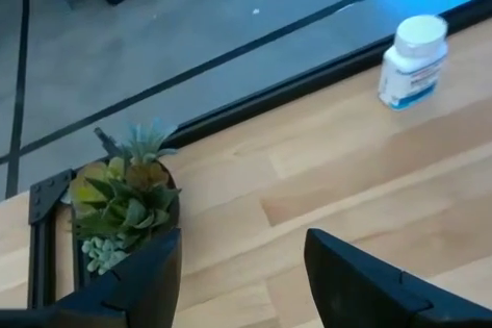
Operator: To tow the white bottle at column 413, row 58 closer to the centre of the photo, which side of it should the rope be tied to, left or right?
Robot: left
Operator: If the photo were rotated 180 degrees, which side would the white bottle at column 413, row 58 end up on, left or right?
Robot: left
